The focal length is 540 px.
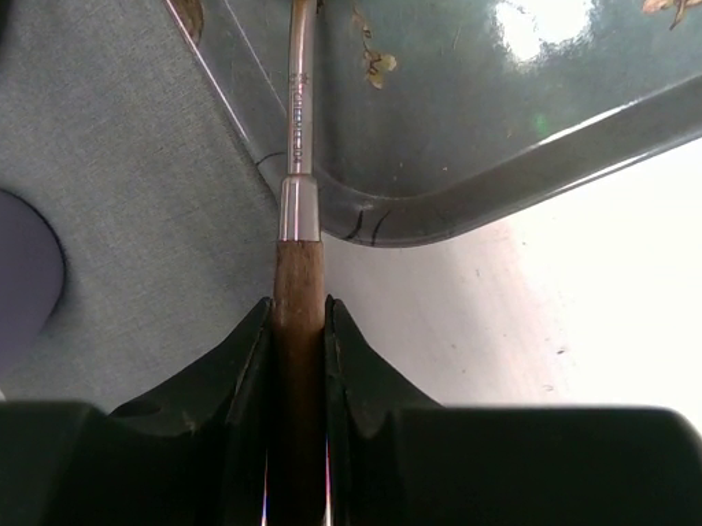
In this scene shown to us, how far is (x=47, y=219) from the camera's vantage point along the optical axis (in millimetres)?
200

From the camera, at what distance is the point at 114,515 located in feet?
0.130

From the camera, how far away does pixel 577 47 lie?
152 mm

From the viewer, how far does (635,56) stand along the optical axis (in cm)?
15.1

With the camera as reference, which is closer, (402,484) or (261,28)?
(402,484)

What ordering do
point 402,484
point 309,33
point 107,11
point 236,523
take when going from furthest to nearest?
point 107,11 → point 309,33 → point 236,523 → point 402,484

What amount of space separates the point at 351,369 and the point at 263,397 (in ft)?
0.064

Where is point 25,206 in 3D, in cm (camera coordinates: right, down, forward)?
(-12.4, -2.2, 19.7)

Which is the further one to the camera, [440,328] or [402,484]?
[440,328]

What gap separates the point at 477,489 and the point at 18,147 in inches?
8.24

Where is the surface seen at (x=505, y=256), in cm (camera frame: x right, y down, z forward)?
(5.2, -0.2, 18.4)

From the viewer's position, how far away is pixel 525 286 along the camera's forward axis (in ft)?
0.616

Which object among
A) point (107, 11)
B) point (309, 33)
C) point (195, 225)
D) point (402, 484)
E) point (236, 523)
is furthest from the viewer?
point (195, 225)

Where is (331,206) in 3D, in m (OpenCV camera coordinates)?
(-0.007, -0.019, 0.174)

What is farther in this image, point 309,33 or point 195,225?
point 195,225

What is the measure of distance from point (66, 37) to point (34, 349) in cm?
13.4

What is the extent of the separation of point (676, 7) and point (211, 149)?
0.139 m

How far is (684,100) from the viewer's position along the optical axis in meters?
0.150

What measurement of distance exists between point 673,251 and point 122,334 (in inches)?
8.01

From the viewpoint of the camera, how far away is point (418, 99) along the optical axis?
0.164 meters

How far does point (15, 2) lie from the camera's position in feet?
0.542

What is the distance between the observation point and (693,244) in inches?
6.85

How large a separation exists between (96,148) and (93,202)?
0.021 meters
